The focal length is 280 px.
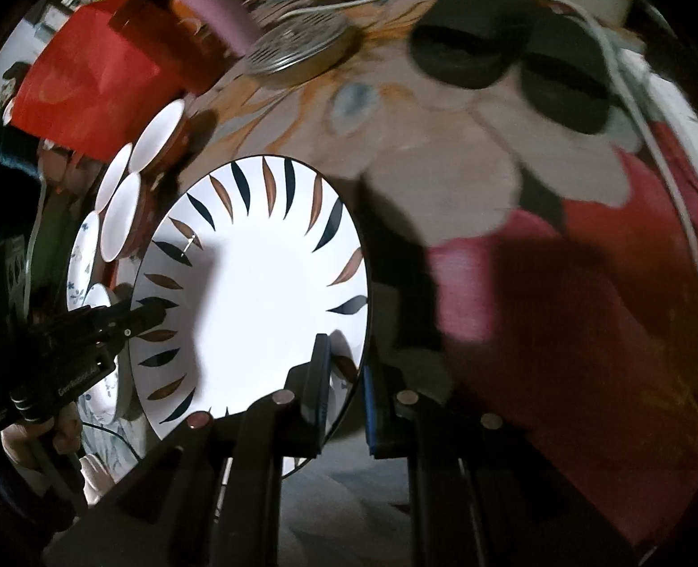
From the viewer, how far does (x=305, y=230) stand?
0.153m

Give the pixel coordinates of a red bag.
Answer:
[95, 74]

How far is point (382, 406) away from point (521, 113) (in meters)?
0.232

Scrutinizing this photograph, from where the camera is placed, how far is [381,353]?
0.163 meters

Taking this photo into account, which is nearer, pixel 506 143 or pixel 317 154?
pixel 506 143

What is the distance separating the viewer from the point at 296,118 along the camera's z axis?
0.225 meters

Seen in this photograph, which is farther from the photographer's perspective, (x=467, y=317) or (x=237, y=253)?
(x=237, y=253)

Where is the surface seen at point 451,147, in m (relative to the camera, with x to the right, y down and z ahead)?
(0.075, -0.098, 0.172)

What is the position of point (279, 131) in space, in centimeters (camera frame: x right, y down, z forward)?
(-6.6, -14.5, 22.8)

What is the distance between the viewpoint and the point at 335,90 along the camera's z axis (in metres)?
0.218

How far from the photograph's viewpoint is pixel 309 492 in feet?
0.511

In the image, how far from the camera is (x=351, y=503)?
0.476ft

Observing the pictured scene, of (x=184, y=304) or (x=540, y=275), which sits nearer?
(x=540, y=275)

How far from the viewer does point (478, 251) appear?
155 millimetres

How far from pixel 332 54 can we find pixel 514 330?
30.8 centimetres

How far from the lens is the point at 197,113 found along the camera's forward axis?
29.9 cm

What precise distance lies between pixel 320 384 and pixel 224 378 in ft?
0.356

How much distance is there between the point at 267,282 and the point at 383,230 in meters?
0.081
